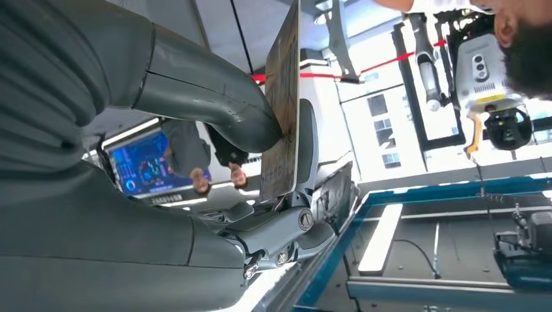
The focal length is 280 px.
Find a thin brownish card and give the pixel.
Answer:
(282, 97)

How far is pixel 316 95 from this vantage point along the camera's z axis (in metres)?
4.83

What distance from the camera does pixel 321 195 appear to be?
2818 millimetres
